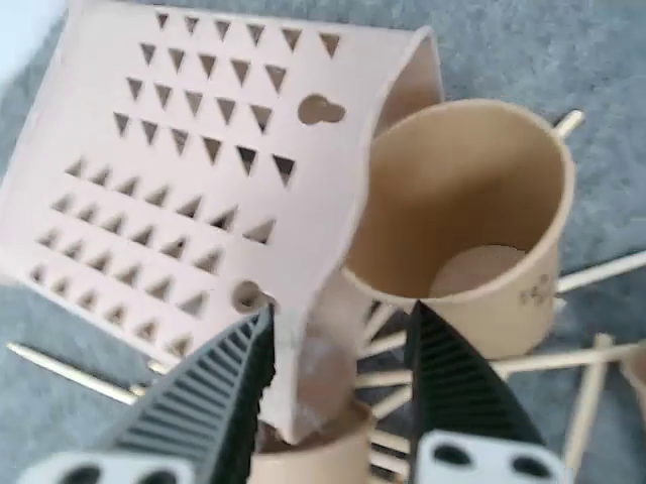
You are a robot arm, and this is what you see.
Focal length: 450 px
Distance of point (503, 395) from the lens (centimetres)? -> 8.9 centimetres
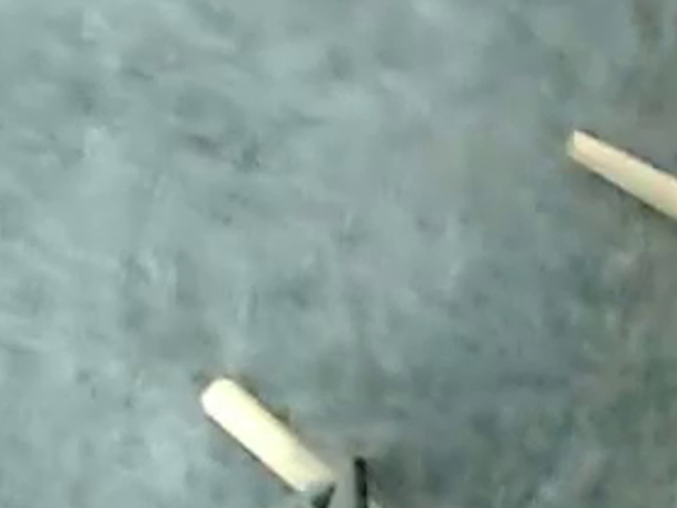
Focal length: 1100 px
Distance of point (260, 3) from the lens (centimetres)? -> 16.9 centimetres
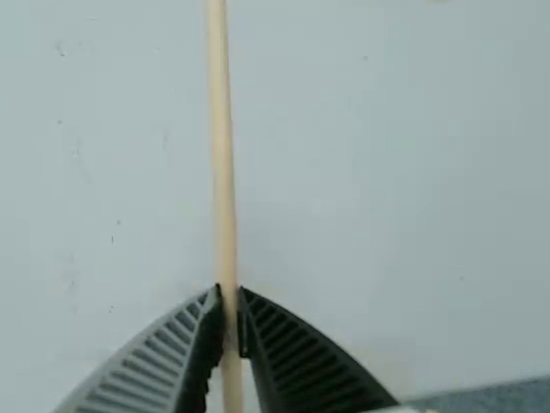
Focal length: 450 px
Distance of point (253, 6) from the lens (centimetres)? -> 25.7 centimetres
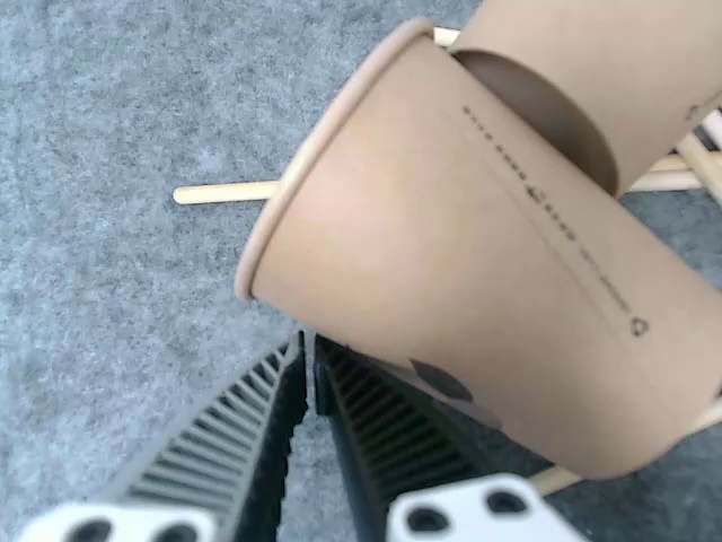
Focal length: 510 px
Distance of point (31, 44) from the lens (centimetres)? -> 17.9 centimetres
